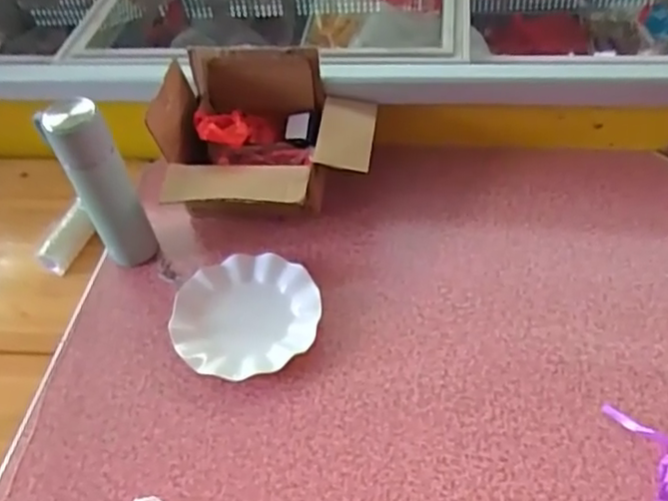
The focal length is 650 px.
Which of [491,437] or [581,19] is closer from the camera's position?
[491,437]

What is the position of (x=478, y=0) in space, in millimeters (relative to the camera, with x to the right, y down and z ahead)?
(330, -571, 1490)

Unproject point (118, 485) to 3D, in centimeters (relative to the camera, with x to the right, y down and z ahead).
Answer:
(-22.9, 25.0, 69.4)

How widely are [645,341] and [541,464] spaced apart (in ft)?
0.660

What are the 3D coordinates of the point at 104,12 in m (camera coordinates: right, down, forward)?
(-0.378, -0.391, 1.073)

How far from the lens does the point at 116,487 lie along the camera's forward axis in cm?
69.3

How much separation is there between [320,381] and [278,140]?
35.3 cm

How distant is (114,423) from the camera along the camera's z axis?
2.420ft

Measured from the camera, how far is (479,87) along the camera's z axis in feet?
3.091

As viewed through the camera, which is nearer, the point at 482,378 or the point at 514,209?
the point at 482,378

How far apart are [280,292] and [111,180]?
24.6cm

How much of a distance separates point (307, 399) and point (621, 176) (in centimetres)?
54.8

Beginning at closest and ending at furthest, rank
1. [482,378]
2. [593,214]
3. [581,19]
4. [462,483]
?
[462,483] < [482,378] < [593,214] < [581,19]

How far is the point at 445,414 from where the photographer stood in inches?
28.14

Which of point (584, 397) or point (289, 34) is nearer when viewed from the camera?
point (584, 397)

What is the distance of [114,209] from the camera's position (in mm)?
805

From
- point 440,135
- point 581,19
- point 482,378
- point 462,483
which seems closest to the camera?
point 462,483

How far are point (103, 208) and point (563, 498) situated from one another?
23.95 inches

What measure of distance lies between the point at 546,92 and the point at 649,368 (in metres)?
0.415

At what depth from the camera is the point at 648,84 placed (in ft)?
2.942

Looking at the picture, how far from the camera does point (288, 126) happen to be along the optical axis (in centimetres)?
92.9

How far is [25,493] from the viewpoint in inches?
27.24

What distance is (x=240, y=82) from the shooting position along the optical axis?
2.982 ft
